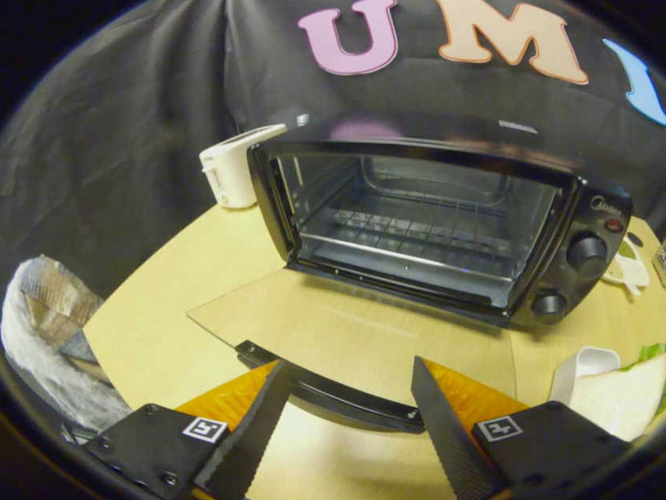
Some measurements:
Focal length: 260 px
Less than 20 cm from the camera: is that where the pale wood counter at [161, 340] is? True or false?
false

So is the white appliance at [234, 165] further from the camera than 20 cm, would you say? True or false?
true

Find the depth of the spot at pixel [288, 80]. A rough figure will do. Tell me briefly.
The spot at pixel [288, 80] sits about 62 cm away.

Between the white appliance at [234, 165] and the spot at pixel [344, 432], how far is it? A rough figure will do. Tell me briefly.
Looks like 53 cm.

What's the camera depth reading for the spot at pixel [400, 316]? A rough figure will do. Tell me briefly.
Estimated at 28 cm.

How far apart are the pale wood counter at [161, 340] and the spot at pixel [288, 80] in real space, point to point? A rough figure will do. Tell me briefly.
Best guess: 81 cm.

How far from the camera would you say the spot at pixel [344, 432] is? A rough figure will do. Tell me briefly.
The camera is 19 cm from the spot at pixel [344, 432].

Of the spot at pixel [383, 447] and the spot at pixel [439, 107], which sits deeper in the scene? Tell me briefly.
The spot at pixel [439, 107] is further away.

